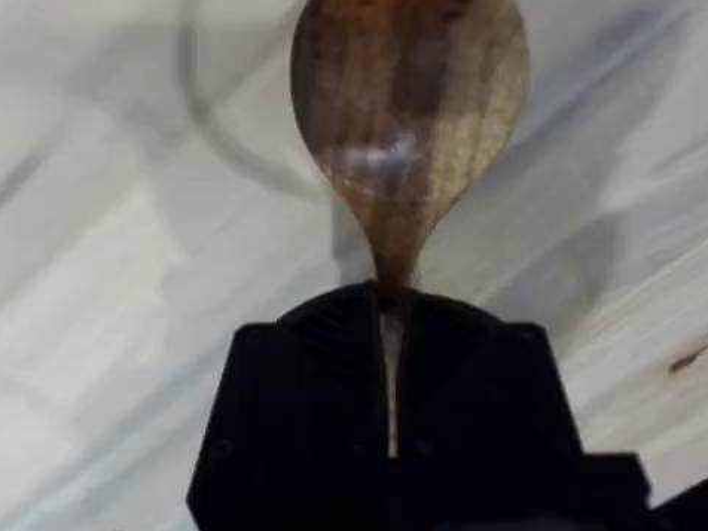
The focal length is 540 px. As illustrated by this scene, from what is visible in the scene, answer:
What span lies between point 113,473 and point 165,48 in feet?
0.73

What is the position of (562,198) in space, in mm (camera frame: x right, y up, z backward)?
(94, 30, -241)

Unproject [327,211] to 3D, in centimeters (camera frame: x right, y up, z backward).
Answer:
(-1.2, 2.4, -24.6)

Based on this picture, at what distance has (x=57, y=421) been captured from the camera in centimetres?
29.3

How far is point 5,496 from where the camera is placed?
0.31m

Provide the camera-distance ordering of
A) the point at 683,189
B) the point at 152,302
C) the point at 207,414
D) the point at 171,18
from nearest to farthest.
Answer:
the point at 171,18, the point at 683,189, the point at 152,302, the point at 207,414

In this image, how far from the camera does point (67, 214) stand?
0.819 feet

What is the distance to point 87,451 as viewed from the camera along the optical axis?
300 mm

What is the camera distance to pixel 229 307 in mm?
266

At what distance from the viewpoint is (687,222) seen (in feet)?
0.80

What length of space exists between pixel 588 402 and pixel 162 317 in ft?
0.73

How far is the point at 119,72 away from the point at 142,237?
7.1 cm

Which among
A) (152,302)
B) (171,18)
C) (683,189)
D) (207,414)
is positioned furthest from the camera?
(207,414)

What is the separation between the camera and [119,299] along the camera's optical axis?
266 mm

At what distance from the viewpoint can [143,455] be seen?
11.82 inches

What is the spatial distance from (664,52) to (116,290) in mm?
263

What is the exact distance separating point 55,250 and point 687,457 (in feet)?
1.13

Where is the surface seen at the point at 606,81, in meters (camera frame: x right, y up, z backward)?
(0.105, 0.077, -0.220)

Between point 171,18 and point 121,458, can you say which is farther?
point 121,458

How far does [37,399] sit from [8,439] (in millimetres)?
32

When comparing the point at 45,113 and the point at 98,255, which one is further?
the point at 98,255

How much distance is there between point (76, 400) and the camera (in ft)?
0.94

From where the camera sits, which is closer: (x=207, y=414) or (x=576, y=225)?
(x=576, y=225)
